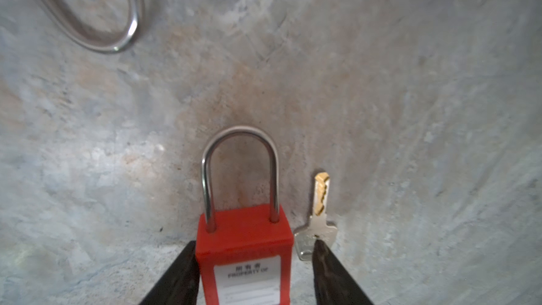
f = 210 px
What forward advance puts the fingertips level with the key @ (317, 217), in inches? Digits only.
0.6
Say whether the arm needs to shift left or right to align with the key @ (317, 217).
right
